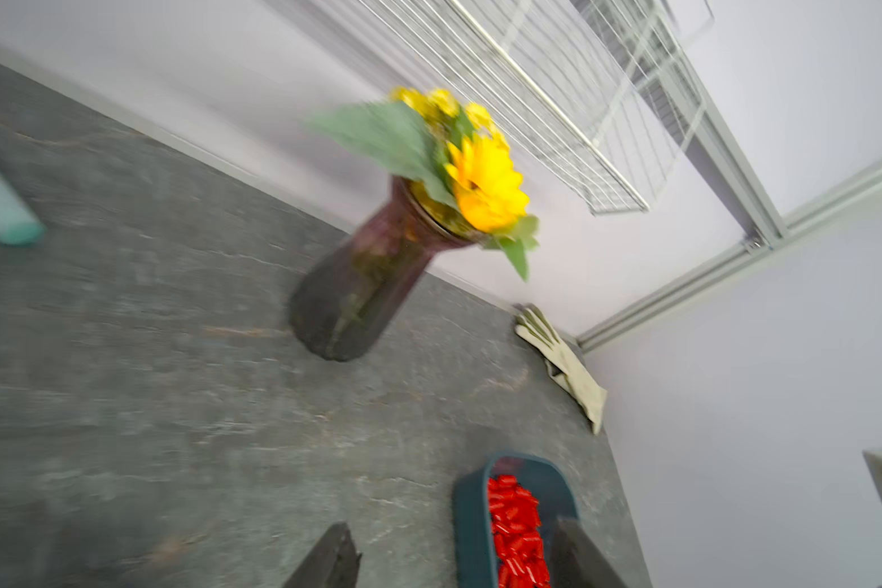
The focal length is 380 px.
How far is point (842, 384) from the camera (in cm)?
57.4
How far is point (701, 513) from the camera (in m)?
0.65
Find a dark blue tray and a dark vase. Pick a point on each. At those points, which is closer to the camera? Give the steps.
Dark blue tray: pixel (537, 473), depth: about 48.7 cm
Dark vase: pixel (349, 297), depth: about 36.6 cm
Compare the depths: 36.6 < 48.7
Closer to the camera: dark vase
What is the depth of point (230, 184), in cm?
43.8
